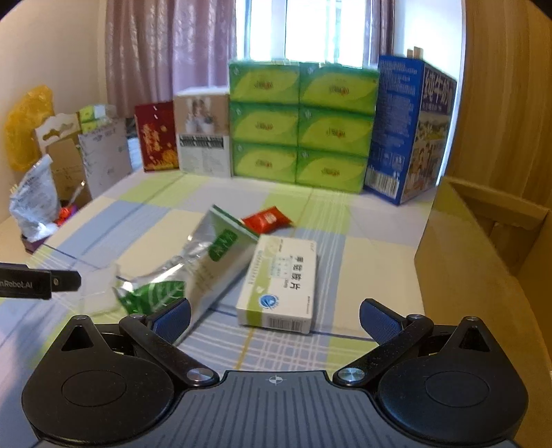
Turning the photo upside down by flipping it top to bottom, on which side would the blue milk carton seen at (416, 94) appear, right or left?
right
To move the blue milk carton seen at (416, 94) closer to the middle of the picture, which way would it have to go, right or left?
left
